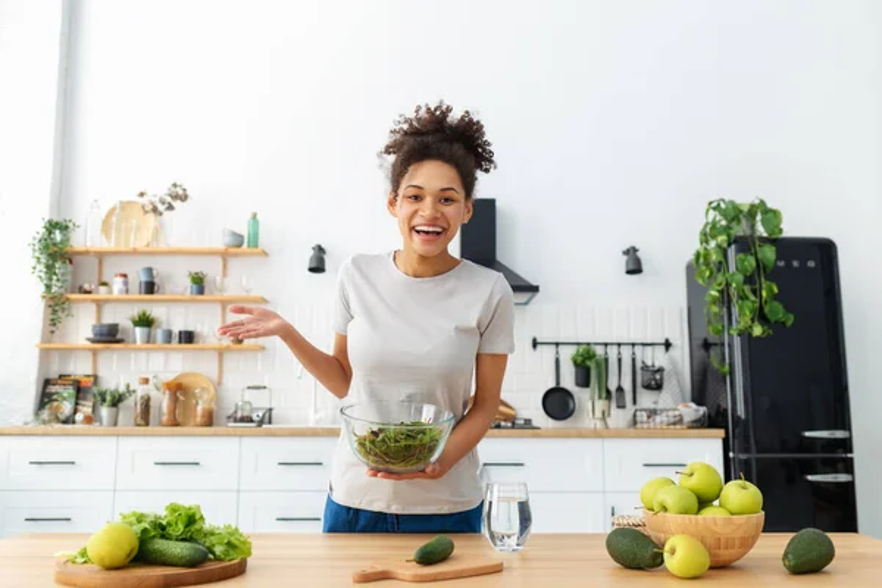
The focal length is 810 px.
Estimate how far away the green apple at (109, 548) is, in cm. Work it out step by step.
Opposite edges: (85, 545), (139, 545)
Real span ≈ 7.7 cm
Span in pixels = 139 - 85 = 54 px
Depth = focal length × real span / span in pixels = 810 × 7.7 / 54 = 115.5 cm
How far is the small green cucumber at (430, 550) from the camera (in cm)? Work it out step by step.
Opposite edges: (415, 563), (452, 540)
Real span ≈ 6.8 cm
Span in pixels = √((452 - 415)² + (563 - 540)²) = 44 px
Depth = focal length × real span / span in pixels = 810 × 6.8 / 44 = 125.2 cm
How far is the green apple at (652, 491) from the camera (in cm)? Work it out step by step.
Opposite edges: (668, 477), (642, 507)
Real span ≈ 6.4 cm
Span in pixels = √((668 - 642)² + (507 - 477)²) = 40 px
Depth = focal length × real span / span in pixels = 810 × 6.4 / 40 = 129.6 cm
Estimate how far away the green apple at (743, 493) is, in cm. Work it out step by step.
Opposite edges: (718, 499), (763, 499)
Real span ≈ 7.0 cm
Span in pixels = 763 - 718 = 45 px
Depth = focal length × real span / span in pixels = 810 × 7.0 / 45 = 126.0 cm
